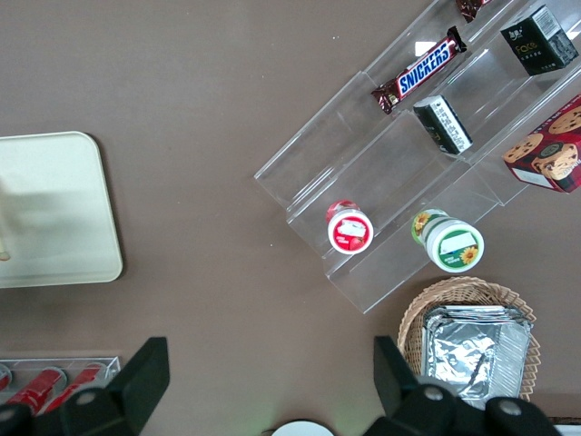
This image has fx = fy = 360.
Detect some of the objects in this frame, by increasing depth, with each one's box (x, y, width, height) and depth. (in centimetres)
- white round object: [425, 220, 60, 53], 35.5 cm
- white round object: [328, 209, 46, 45], 38.7 cm
- chocolate bar: [413, 95, 59, 59], 42.2 cm
- chocolate bar: [371, 26, 96, 88], 48.8 cm
- clear plastic tray: [255, 0, 326, 312], 58.1 cm
- wicker basket: [398, 277, 142, 124], 62.1 cm

